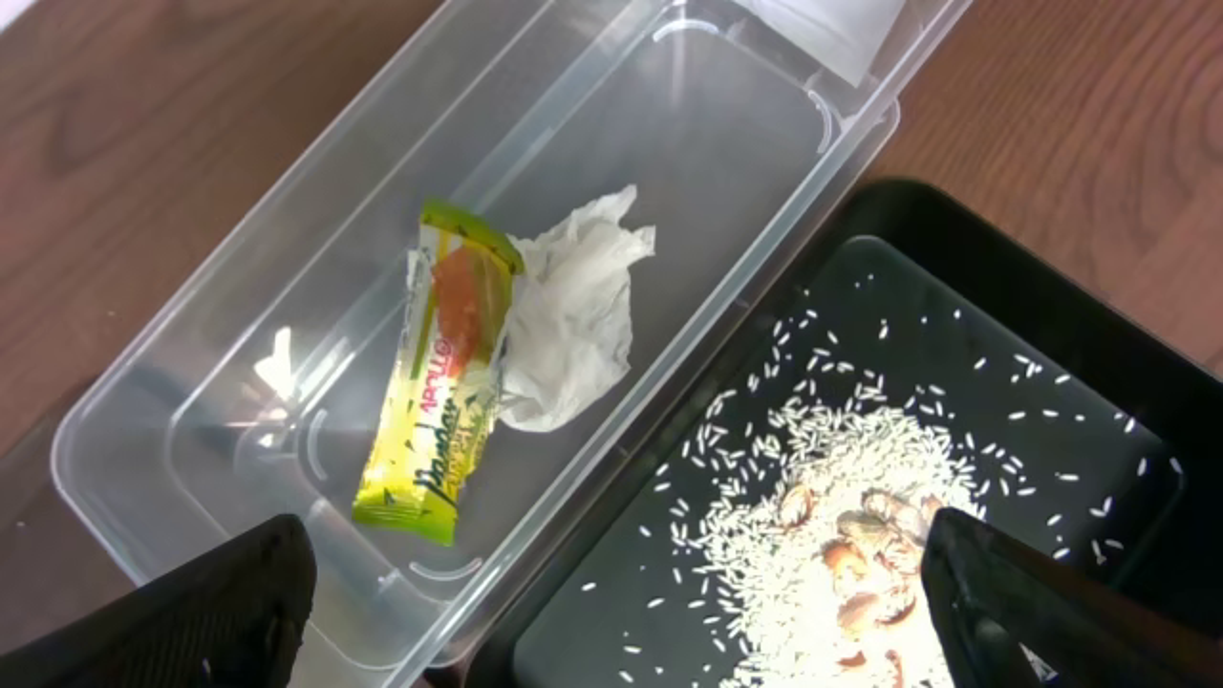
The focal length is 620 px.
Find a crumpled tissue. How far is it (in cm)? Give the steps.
Position in the image: (574, 323)
Edges: (564, 422), (589, 204)
Size in the image = √((589 - 564)² + (422 - 204)²) = 219 px
Real size ≈ 9.3 cm
Distance from the camera = focal length × real size / size in the image = 620 × 9.3 / 219 = 26.3 cm
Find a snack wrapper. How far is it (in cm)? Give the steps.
Position in the image: (450, 390)
Edges: (408, 531), (480, 220)
Size in the image = √((480 - 408)² + (531 - 220)²) = 319 px
Real size ≈ 12.6 cm
Distance from the camera = focal length × real size / size in the image = 620 × 12.6 / 319 = 24.5 cm
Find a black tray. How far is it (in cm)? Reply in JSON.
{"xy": [631, 593], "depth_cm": 25.8}
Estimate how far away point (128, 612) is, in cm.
6.5
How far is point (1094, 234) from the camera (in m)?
0.28
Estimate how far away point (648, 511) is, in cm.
26.4
